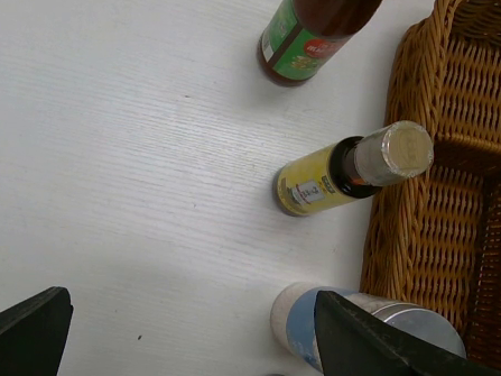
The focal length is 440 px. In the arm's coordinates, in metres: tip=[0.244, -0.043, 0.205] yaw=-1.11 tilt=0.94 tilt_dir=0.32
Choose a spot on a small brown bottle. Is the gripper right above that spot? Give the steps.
Small brown bottle: pixel (324, 10)
Where the gripper would land: (153, 281)
Gap right in the picture ≈ 0.090 m
Gap up in the picture ≈ 0.161 m
Picture right, in the arm's axes = (cos(yaw), sin(yaw)) = (cos(-1.11), sin(-1.11)) = (0.445, -0.896)
Picture up, in the arm's axes = (-sin(yaw), cos(yaw)) = (0.896, 0.445)
Move = gap right × picture right + gap up × picture up = 0.090 × (0.445, -0.896) + 0.161 × (0.896, 0.445) = (0.184, -0.009) m
Goal = tip + move = (0.244, -0.043) + (0.184, -0.009) = (0.428, -0.052) m
Distance to move = √(0.184² + (-0.009)²) = 0.184 m
Lined up (within 0.02 m)? 0.184 ≥ 0.02, so no
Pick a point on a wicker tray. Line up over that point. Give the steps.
Wicker tray: pixel (469, 240)
Where the gripper would land: (153, 281)
Gap right in the picture ≈ 0.269 m
Gap up in the picture ≈ 0.035 m
Picture right, in the arm's axes = (cos(yaw), sin(yaw)) = (cos(-1.11), sin(-1.11)) = (0.445, -0.896)
Picture up, in the arm's axes = (-sin(yaw), cos(yaw)) = (0.896, 0.445)
Move = gap right × picture right + gap up × picture up = 0.269 × (0.445, -0.896) + 0.035 × (0.896, 0.445) = (0.151, -0.225) m
Goal = tip + move = (0.244, -0.043) + (0.151, -0.225) = (0.395, -0.268) m
Distance to move = √(0.151² + (-0.225)²) = 0.271 m
Lined up before moving (within 0.02 m)? 0.271 ≥ 0.02, so no
